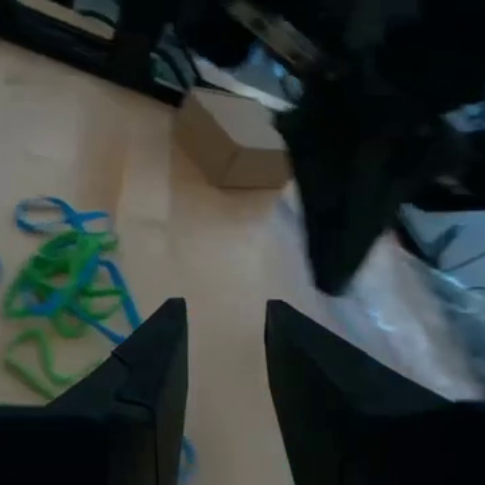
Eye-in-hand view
Tell me whether the small cardboard box at (227, 136) is left or right of the end effector. Reply in plain English. -> Should be right.
Determine the vertical component, in the gripper camera image, of the small cardboard box at (227, 136)'s offset from the gripper's pointing line. Roughly is fine. Reply in plain English. -> That's 5 millimetres up, gripper frame.
Guess how far the small cardboard box at (227, 136) is from the lens. Roughly is fine. Reply in plain English. -> The depth is 420 millimetres.
